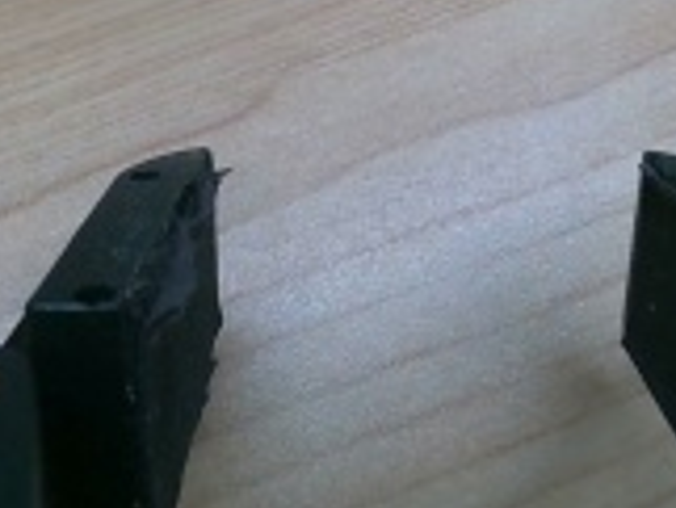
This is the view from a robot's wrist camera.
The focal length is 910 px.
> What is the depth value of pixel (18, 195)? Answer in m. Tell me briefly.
Somewhere near 0.120 metres.
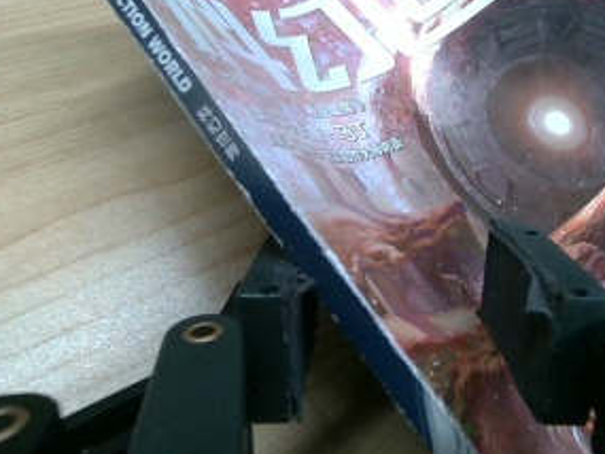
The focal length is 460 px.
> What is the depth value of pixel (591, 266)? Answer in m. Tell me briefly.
Somewhere near 0.110 metres.
